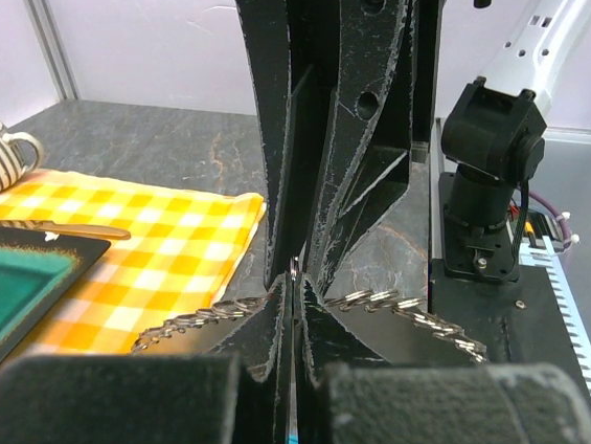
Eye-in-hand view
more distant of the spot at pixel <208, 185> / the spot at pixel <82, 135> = The spot at pixel <82, 135>
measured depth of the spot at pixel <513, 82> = 36.3 centimeters
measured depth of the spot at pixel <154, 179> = 55.7 centimeters
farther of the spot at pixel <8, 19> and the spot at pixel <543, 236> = The spot at pixel <8, 19>
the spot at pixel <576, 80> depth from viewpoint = 62.6 centimeters
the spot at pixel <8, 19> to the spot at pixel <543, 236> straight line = 89.4 centimeters
